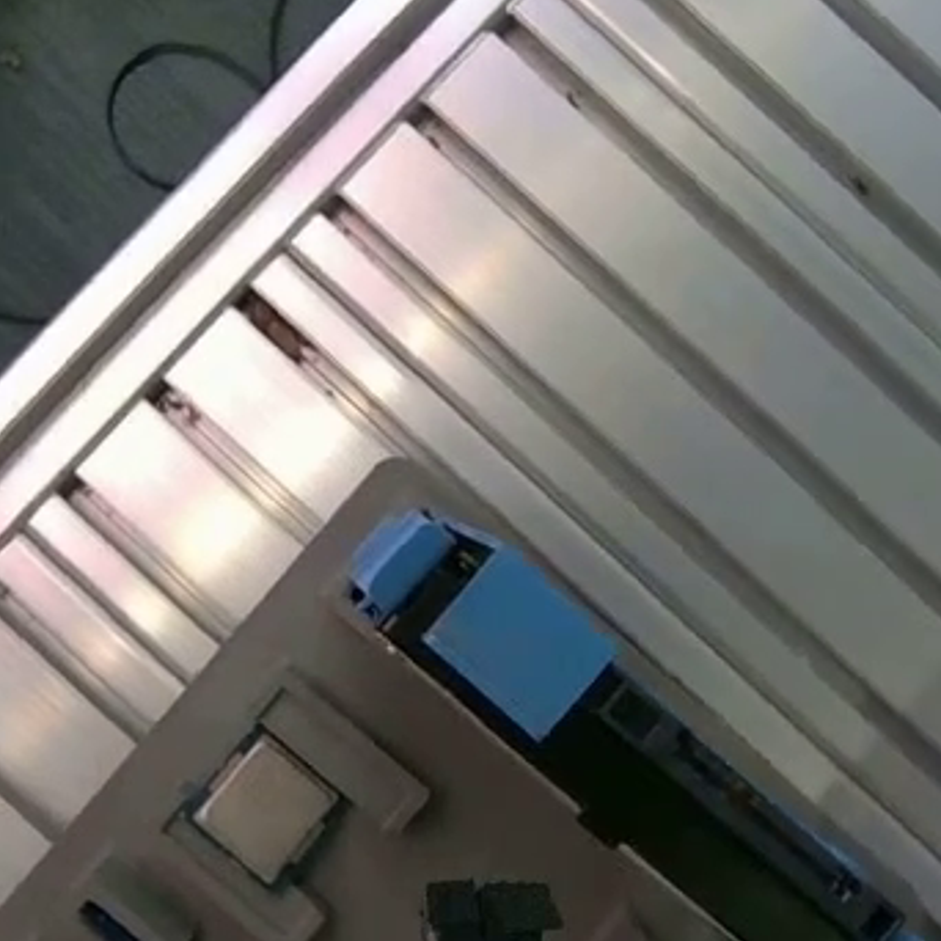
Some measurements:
Jaw opening for the blue block at column 518, row 639 in millimeters? Roughly is fine. Maybe 26 mm.
Give the depth of the blue block at column 518, row 639 relative to the camera. (Unit: millimeters) Roughly is fine. Somewhere near 180 mm.
